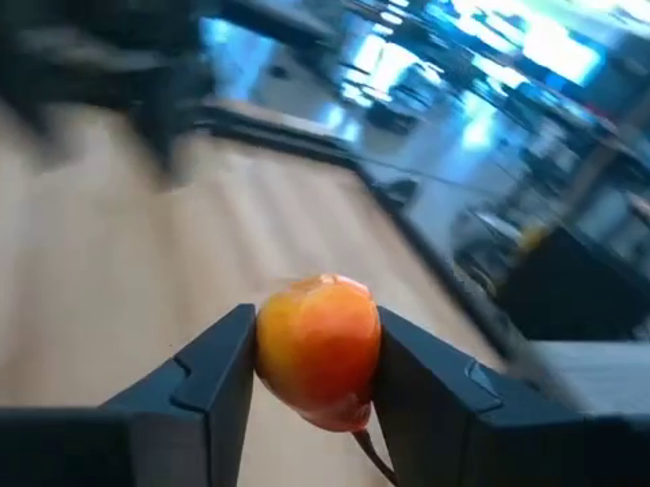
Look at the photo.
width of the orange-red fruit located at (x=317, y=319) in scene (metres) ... 0.025
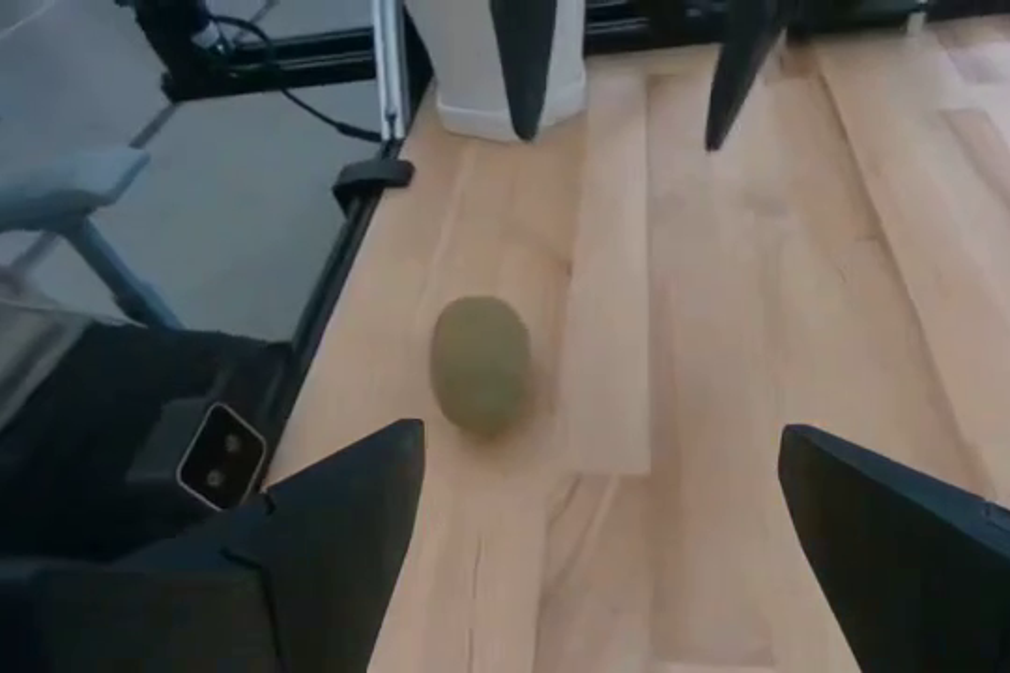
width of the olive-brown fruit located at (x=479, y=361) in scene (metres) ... 0.047
